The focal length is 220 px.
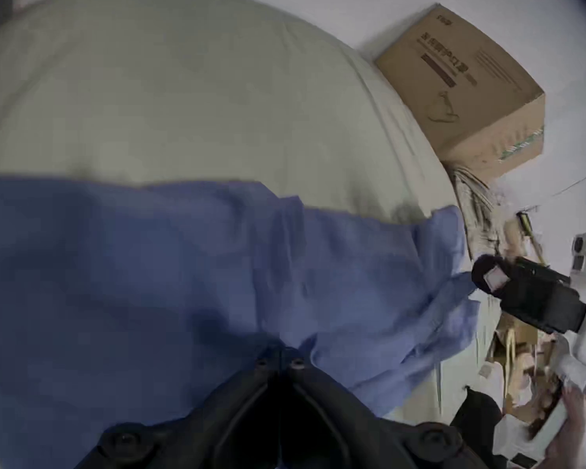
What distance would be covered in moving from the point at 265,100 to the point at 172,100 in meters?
0.090

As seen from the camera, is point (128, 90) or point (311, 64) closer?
point (128, 90)

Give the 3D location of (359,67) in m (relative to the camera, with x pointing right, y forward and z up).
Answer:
(0.200, 0.534, 0.497)

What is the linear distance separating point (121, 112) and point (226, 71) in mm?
121

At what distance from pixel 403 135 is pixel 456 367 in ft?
1.474

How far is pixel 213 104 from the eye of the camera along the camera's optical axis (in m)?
0.154

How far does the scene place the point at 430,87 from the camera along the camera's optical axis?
624mm

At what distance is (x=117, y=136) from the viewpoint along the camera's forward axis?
4.00 inches

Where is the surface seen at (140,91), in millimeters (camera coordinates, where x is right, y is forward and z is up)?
(-112, 122, 112)

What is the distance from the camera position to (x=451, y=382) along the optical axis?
0.721 feet

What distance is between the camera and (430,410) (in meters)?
0.179

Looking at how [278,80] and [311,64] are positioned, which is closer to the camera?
[278,80]

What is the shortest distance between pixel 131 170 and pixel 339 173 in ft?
0.565

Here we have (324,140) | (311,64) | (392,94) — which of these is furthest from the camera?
(392,94)

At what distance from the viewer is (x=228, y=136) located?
5.90 inches

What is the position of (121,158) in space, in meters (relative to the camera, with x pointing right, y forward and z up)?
(-0.098, 0.100, 0.047)

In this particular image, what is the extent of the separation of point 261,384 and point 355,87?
49.9 cm

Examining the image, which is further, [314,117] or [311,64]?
[311,64]

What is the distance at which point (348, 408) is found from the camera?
5.4cm

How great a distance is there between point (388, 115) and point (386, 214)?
32.7cm

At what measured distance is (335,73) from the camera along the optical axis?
0.363m

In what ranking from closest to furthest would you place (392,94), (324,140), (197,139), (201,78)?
1. (197,139)
2. (201,78)
3. (324,140)
4. (392,94)

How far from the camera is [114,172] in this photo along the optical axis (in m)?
0.096
